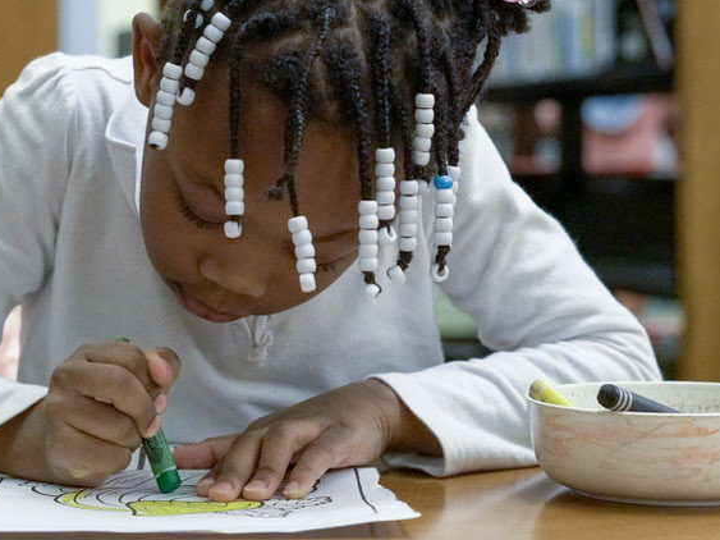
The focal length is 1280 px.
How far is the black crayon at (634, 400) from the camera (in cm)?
77.1
